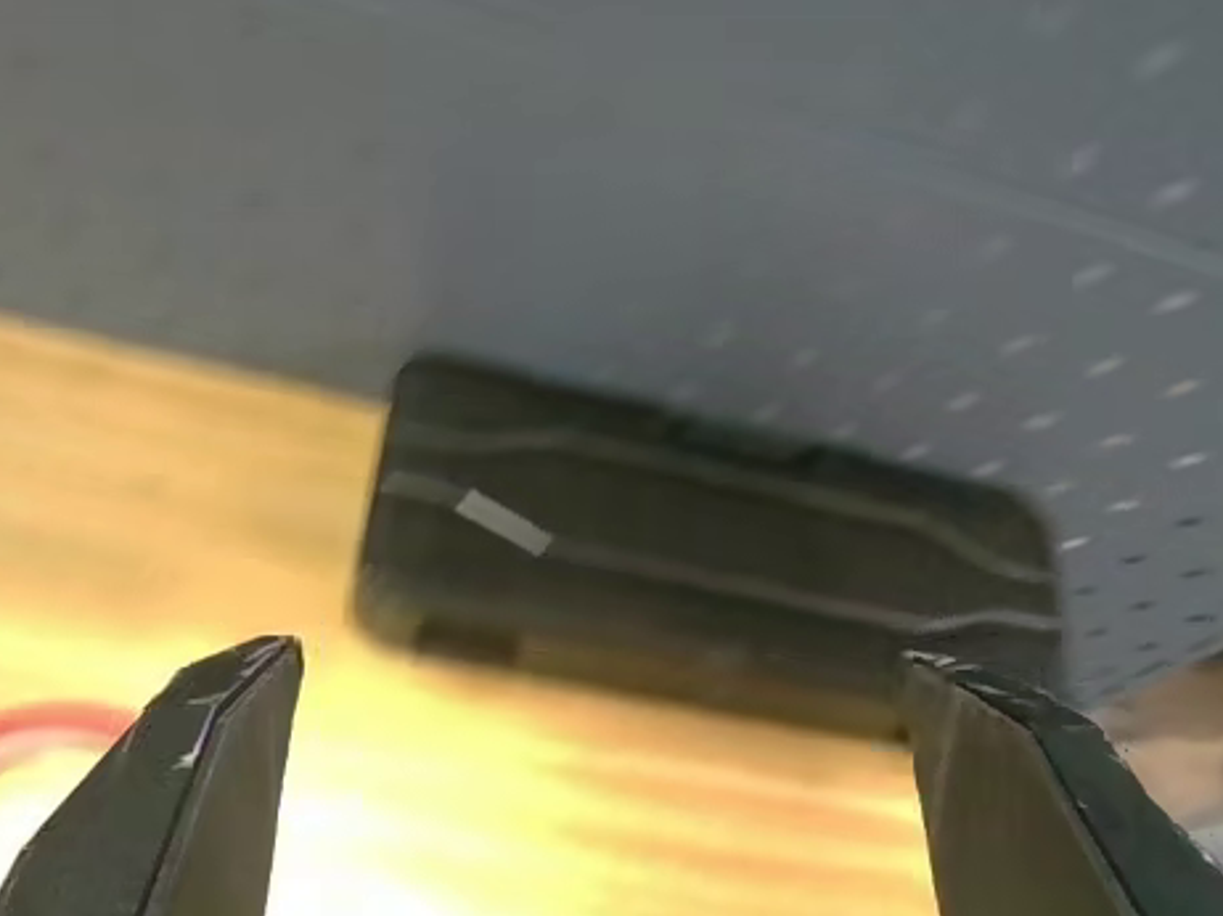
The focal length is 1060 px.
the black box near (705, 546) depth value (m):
0.28
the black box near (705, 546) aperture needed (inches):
3
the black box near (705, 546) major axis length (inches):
8
